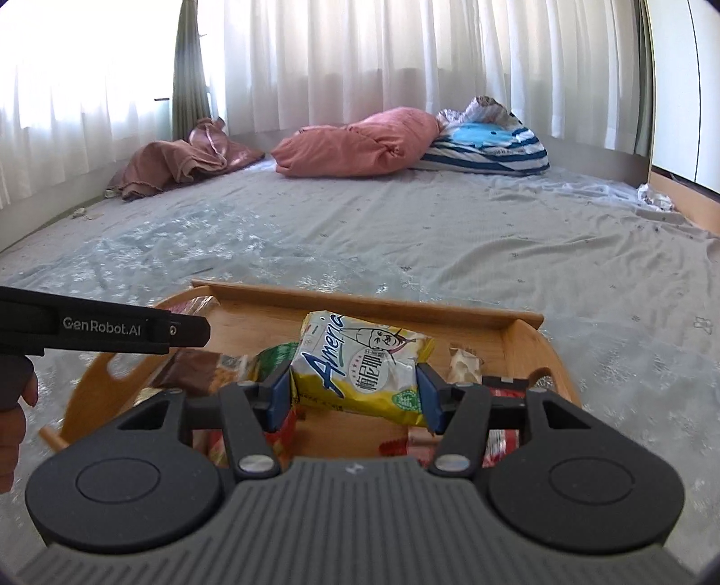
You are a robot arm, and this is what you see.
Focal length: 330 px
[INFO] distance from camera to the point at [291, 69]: 1384 millimetres
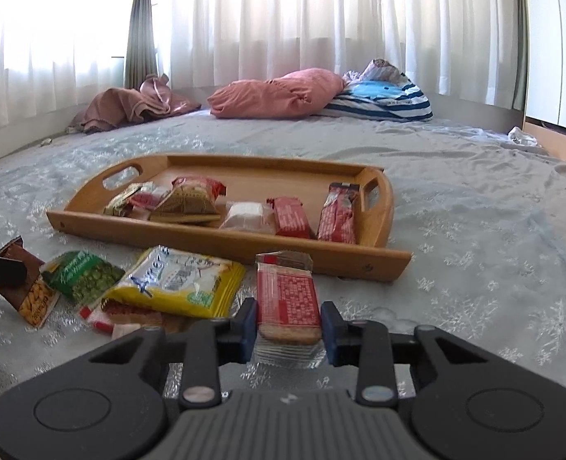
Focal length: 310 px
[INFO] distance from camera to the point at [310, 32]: 1477 millimetres
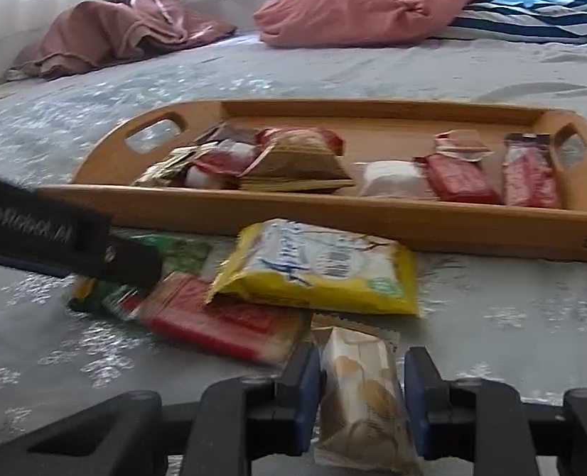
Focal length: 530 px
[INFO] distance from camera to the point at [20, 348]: 214 millimetres
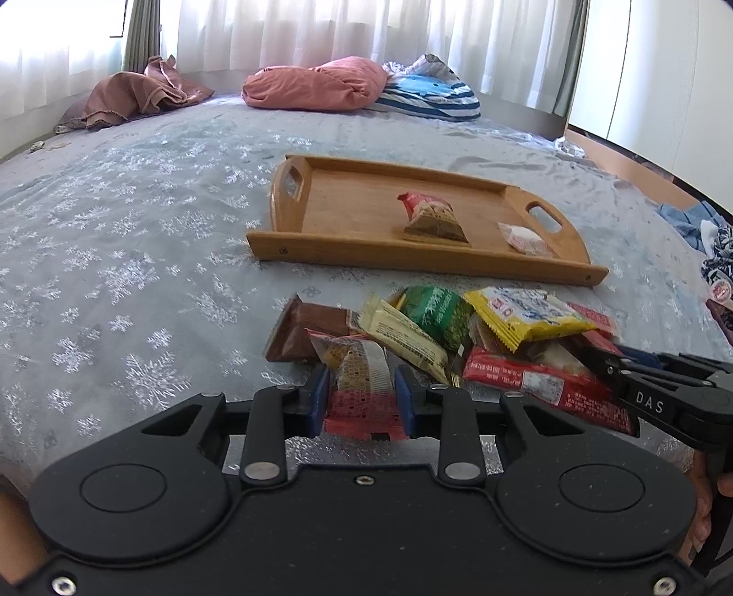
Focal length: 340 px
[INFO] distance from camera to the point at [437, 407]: 98 millimetres
